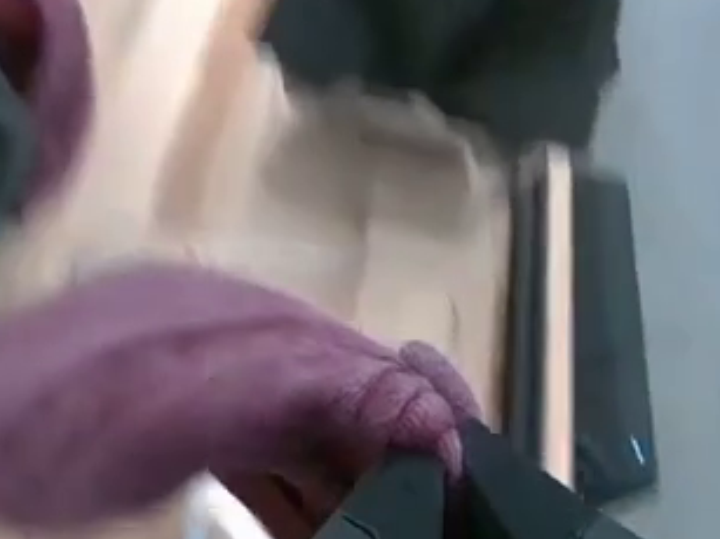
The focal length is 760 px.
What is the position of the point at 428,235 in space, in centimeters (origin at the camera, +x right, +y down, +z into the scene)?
(4.4, -2.2, 49.4)

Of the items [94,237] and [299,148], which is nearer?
[94,237]

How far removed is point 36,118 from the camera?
38.0cm

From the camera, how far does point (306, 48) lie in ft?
1.223

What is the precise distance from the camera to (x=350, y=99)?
0.401 metres

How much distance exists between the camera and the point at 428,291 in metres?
0.474

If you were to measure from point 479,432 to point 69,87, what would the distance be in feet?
1.246

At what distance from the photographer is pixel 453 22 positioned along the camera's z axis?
375 mm

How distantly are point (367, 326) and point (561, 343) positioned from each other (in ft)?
0.395

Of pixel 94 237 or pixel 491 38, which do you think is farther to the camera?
pixel 94 237

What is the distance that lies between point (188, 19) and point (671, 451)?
1.350m

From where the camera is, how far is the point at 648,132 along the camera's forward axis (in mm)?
1945

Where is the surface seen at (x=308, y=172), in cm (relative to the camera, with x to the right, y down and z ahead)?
(-3.3, -6.2, 48.9)

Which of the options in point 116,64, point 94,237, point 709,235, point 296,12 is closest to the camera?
point 296,12

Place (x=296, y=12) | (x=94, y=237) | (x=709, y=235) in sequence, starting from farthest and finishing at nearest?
(x=709, y=235) → (x=94, y=237) → (x=296, y=12)

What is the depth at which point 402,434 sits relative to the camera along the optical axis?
9.3 cm

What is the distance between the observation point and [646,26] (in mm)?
2152

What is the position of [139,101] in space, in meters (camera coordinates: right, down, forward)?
(-0.138, -0.105, 0.481)

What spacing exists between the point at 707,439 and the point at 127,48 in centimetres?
145.5

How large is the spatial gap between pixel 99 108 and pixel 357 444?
16.55 inches

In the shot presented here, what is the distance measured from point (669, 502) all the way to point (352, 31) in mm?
1358

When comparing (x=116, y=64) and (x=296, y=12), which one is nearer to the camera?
(x=296, y=12)

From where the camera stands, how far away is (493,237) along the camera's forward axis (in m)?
0.507
